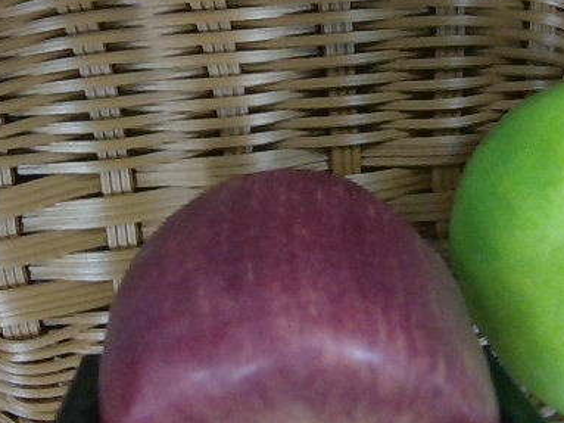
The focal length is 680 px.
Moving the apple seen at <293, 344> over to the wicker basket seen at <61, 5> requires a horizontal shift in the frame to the left.
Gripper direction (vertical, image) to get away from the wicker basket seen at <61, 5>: down.
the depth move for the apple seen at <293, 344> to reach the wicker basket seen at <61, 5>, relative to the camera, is farther
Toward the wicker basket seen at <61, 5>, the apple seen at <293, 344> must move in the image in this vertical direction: up.
